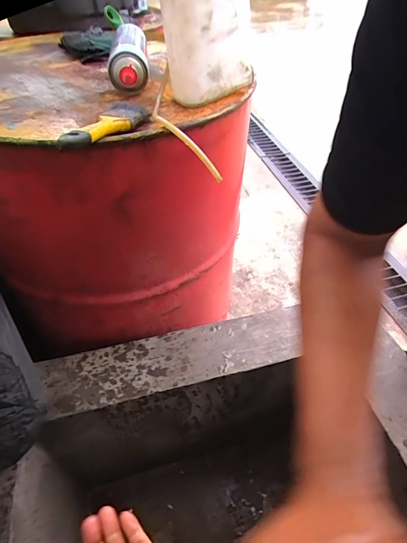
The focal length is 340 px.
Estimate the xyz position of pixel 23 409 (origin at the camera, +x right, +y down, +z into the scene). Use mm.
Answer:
(-257, 197, 478)

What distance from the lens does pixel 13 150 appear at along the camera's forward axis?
0.40 meters

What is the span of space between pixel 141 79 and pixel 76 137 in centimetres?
24.5

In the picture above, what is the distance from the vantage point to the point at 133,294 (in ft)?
2.00

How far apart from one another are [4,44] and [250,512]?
1212 mm

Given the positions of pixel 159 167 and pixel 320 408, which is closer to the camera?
pixel 320 408

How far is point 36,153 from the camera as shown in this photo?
39.9cm

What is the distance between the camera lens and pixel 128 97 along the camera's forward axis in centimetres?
53.0

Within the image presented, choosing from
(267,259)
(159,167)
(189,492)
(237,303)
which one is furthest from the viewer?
(267,259)

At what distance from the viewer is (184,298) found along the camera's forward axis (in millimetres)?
682

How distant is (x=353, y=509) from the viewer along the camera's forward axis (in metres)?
0.23

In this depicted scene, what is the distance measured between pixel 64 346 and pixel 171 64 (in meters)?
0.57

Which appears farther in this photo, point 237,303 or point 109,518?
point 237,303

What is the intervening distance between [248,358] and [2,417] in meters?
0.41

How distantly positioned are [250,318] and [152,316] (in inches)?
8.06

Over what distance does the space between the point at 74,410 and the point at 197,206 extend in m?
0.41

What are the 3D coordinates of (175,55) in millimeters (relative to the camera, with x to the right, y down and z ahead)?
(-39, -300, 468)

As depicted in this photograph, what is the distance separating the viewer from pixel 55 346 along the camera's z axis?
2.355ft

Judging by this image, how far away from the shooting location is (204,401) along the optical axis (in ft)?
2.27

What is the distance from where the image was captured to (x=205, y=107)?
1.678ft

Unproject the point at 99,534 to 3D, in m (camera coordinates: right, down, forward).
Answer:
(-0.109, 0.275, 0.352)

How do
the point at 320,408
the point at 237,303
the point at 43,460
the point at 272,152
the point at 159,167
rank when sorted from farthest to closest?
1. the point at 272,152
2. the point at 237,303
3. the point at 43,460
4. the point at 159,167
5. the point at 320,408

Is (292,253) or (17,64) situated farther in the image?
(292,253)
